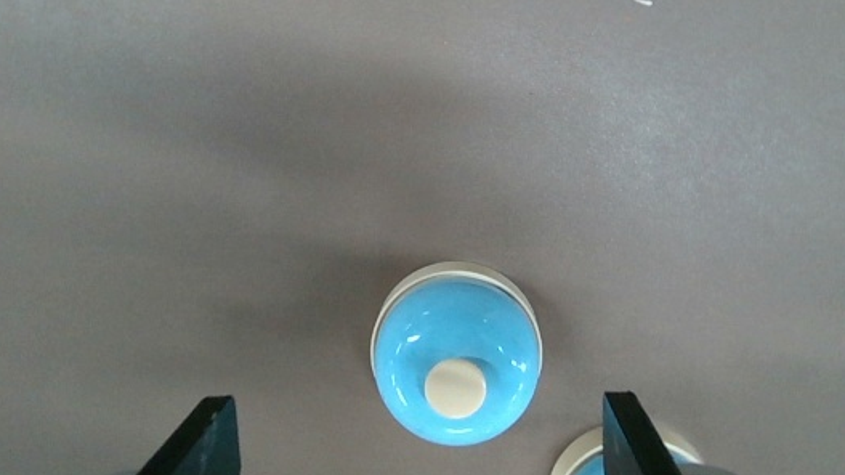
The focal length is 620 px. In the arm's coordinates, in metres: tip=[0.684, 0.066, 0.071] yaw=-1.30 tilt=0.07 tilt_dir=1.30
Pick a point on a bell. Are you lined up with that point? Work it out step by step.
Bell: at (457, 350)
Where the gripper would land: (432, 357)
Gap right in the picture ≈ 0.008 m
Gap up in the picture ≈ 0.002 m
Picture right, in the arm's axes = (cos(yaw), sin(yaw)) = (cos(-1.30), sin(-1.30)) = (0.267, -0.964)
Picture up, in the arm's axes = (-sin(yaw), cos(yaw)) = (0.964, 0.267)
Move = gap right * picture right + gap up * picture up = 0.008 * (0.267, -0.964) + 0.002 * (0.964, 0.267) = (0.004, -0.007) m
Target = tip + move = (0.684, 0.066) + (0.004, -0.007) = (0.688, 0.059) m
Length of the move = sqrt(0.004^2 + (-0.007)^2) = 0.008 m
Lined up (within 0.02 m)? 0.008 < 0.02, so yes
